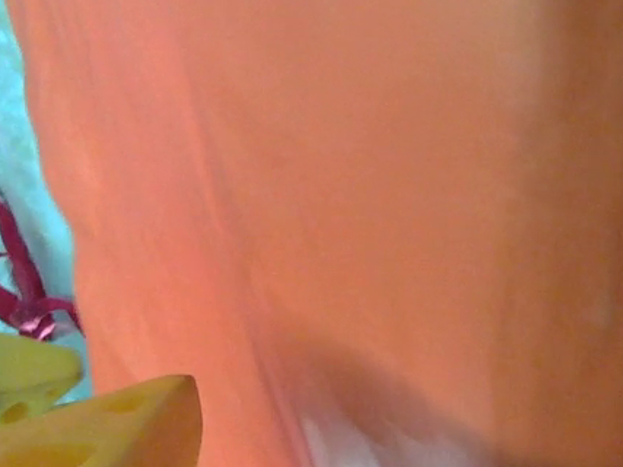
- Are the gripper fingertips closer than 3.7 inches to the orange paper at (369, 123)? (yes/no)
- yes
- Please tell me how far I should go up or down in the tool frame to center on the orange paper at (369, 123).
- 1.5 inches up
